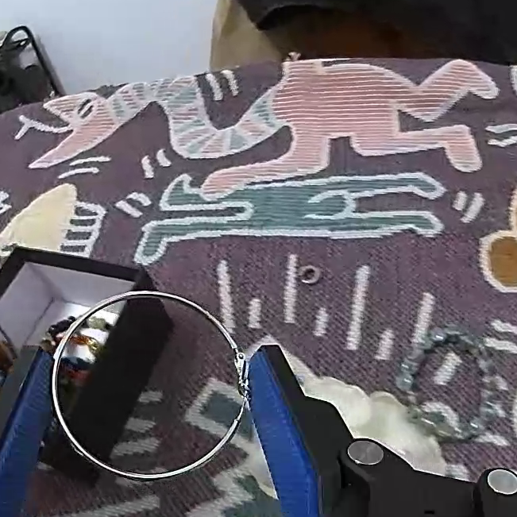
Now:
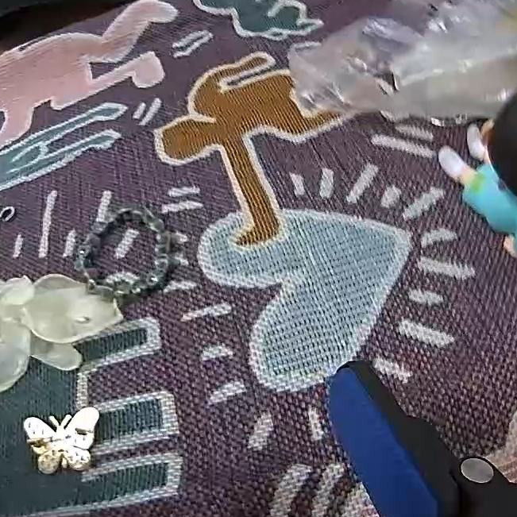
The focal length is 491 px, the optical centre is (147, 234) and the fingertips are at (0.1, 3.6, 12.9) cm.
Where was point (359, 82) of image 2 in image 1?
out of view
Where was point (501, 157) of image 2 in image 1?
out of view
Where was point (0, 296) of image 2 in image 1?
[342, 406]
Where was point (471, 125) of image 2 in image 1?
out of view
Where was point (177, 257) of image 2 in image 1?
[496, 406]
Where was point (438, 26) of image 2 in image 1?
out of view
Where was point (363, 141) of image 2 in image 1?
out of view
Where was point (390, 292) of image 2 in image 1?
out of view
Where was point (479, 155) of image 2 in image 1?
out of view
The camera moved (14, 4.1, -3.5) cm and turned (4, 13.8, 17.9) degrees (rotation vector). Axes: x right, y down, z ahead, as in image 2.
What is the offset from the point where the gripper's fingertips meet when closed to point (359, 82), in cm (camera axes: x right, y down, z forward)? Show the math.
Same point in image 1: out of view, so can't triangulate
Estimated depth ≈ 25.5 cm
Right of the camera ≈ 12.2 cm
Down from the camera ≈ -8.8 cm
From the fingertips = (right, down, depth) − fingertips = (12.2, -8.8, 25.5) − (0.1, 3.6, 12.9) = (12.1, -12.4, 12.6) cm
Between the fingers? no
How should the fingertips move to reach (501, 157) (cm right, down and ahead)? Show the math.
Same point in image 1: out of view, so can't triangulate
Estimated depth ≈ 17.3 cm
Right of the camera ≈ 15.6 cm
Down from the camera ≈ -3.4 cm
From the fingertips = (right, down, depth) − fingertips = (15.6, -3.4, 17.3) − (0.1, 3.6, 12.9) = (15.5, -7.0, 4.4) cm
Between the fingers? no
